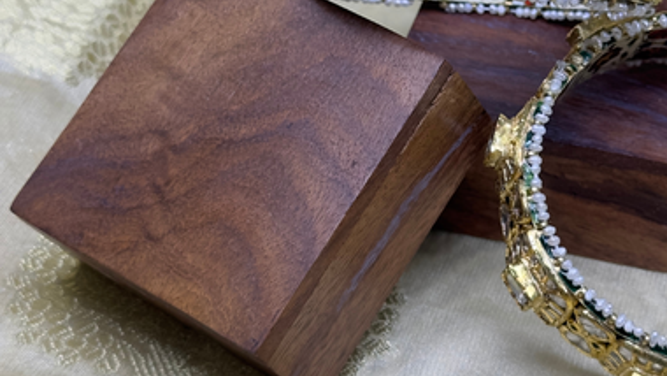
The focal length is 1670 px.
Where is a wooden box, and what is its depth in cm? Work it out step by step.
Location: (258, 166)
Edges: (37, 169), (476, 162)
Span in pixels = sqrt((476 - 37)^2 + (169 - 162)^2) = 439 px
Actual span ≈ 7.9 cm
Distance from the camera = focal length * actual span / span in pixels = 1670 * 7.9 / 439 = 30.1 cm
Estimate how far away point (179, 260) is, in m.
0.292
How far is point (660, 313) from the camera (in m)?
0.327
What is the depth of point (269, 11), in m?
0.311
